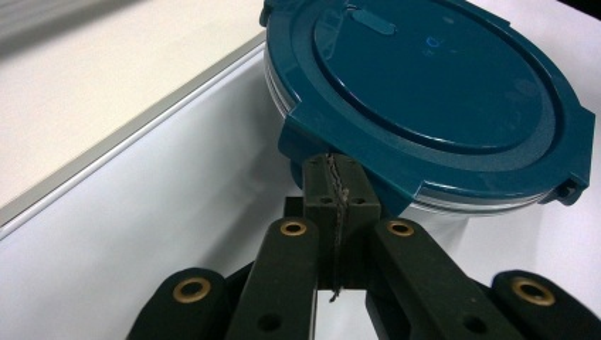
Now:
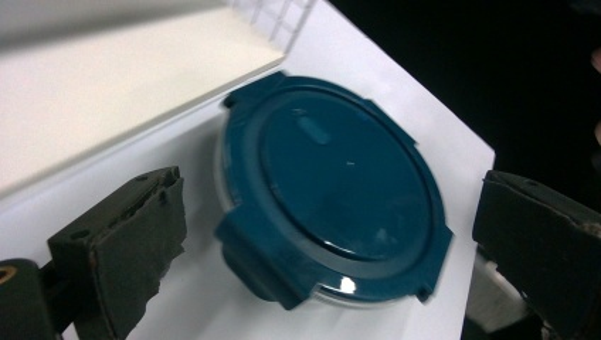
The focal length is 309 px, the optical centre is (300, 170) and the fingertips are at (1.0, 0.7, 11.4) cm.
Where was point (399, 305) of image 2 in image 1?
[537, 208]
